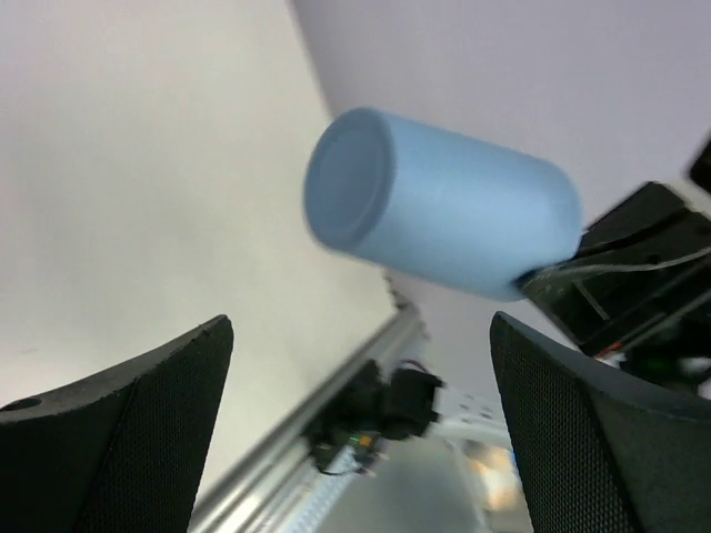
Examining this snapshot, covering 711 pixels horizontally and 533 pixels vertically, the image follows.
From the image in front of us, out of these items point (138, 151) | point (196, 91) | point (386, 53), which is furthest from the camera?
point (386, 53)

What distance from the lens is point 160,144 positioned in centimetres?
48.1

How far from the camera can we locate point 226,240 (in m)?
0.53

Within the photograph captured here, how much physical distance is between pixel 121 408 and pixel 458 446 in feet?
3.15

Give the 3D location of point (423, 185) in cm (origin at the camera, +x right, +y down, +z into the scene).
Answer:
(2.5, -3.4, 17.9)

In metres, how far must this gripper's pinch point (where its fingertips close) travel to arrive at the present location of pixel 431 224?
0.06

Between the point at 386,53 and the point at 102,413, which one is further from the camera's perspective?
the point at 386,53

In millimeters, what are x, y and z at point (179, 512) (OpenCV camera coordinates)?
(-45, 60, 106)

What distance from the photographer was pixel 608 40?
0.61 meters

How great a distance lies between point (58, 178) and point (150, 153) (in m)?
0.10

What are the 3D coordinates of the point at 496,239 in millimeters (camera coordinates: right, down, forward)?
(62, -14, 201)

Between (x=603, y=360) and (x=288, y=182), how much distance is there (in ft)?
1.63

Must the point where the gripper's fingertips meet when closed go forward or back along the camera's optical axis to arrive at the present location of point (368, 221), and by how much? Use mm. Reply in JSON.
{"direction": "forward", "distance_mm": 31}

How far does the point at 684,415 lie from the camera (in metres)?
0.06

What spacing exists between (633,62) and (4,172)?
2.450ft

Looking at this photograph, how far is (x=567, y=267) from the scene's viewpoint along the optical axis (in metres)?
0.22

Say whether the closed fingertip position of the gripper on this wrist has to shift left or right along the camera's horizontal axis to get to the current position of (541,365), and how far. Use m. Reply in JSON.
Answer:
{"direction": "right", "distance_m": 0.045}

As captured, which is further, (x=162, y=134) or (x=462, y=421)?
(x=462, y=421)

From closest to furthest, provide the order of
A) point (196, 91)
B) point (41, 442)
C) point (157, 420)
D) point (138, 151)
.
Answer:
point (41, 442), point (157, 420), point (138, 151), point (196, 91)

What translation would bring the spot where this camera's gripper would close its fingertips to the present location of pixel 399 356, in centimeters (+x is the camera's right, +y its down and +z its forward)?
(7.1, 14.5, 65.9)

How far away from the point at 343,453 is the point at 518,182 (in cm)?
53.1

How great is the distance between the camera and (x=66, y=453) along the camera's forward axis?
66 mm

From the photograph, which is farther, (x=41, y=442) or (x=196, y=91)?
(x=196, y=91)

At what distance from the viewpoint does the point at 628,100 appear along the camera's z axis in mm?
618

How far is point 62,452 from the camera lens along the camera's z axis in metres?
0.07

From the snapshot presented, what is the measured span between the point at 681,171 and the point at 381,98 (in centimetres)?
48.8

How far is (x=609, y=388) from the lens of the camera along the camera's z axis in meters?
0.08
